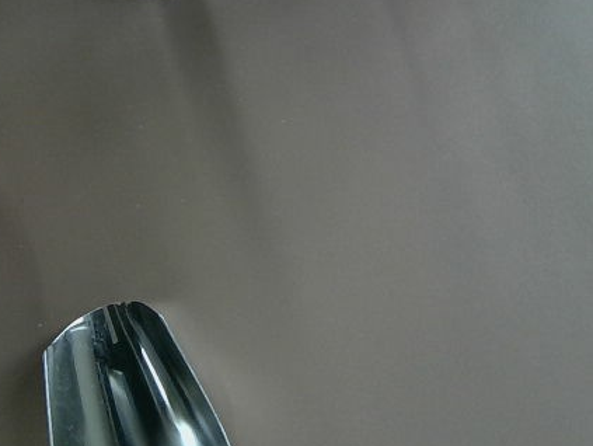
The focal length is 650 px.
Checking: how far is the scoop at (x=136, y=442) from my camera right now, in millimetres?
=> ~349 millimetres
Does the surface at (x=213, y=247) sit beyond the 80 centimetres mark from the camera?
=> no
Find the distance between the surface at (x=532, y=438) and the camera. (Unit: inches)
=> ~14.9 inches
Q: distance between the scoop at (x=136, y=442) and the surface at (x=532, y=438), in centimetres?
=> ~22.3 centimetres
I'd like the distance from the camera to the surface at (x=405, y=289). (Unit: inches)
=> ~14.7 inches
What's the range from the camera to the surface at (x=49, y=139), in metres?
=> ~0.366 metres
